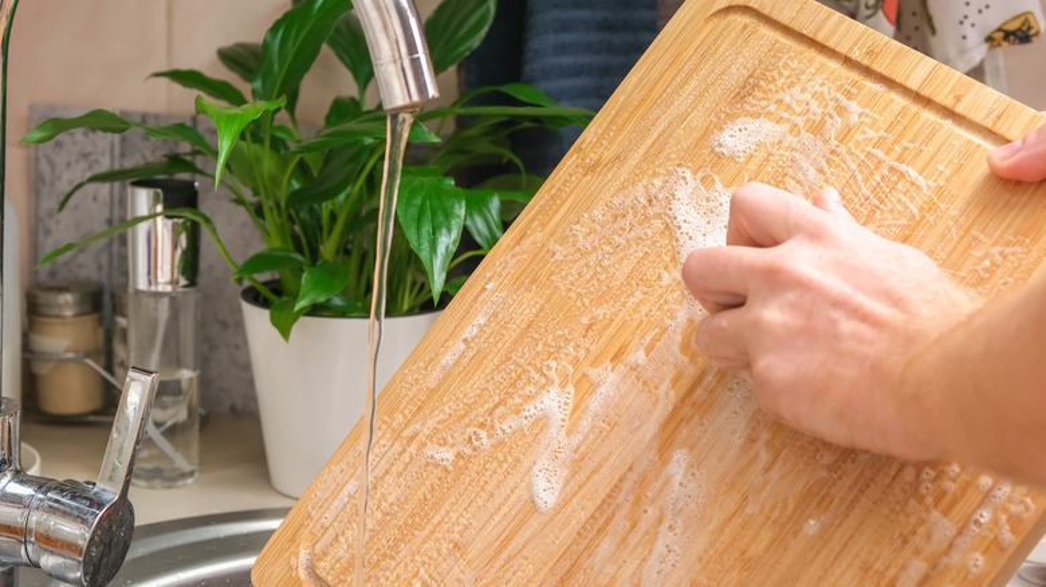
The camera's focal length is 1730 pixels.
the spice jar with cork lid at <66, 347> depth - 1.140 m.
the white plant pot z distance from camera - 1.034 m.
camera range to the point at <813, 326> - 0.773 m.
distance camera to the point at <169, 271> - 1.064 m.
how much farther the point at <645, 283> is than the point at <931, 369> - 0.137 m.
